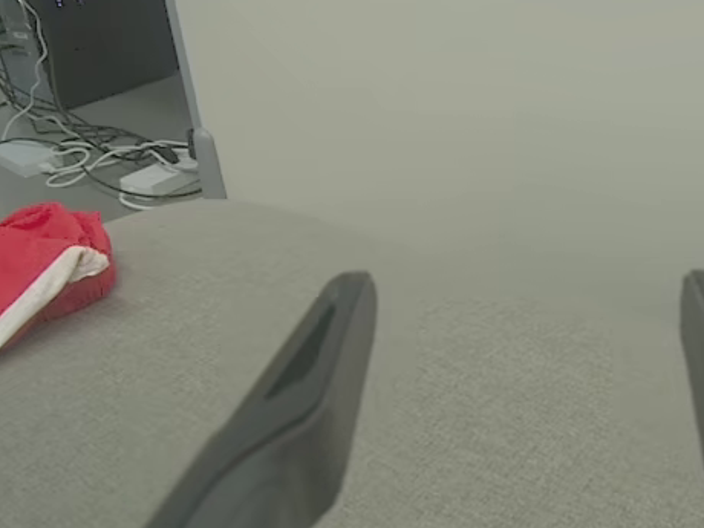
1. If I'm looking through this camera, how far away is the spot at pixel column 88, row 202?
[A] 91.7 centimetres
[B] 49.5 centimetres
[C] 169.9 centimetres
C
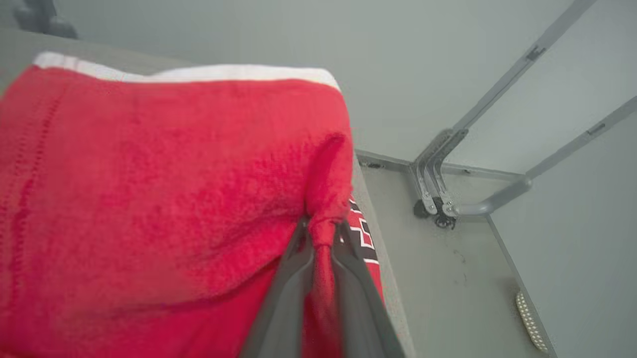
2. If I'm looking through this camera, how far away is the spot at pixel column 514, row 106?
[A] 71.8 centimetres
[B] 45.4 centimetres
A
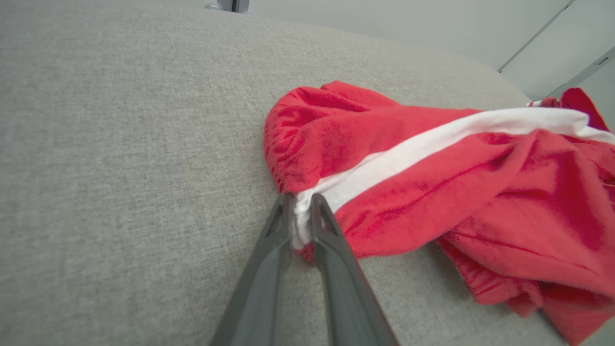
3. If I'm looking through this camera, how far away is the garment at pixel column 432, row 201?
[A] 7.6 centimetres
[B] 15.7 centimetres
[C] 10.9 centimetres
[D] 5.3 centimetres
C
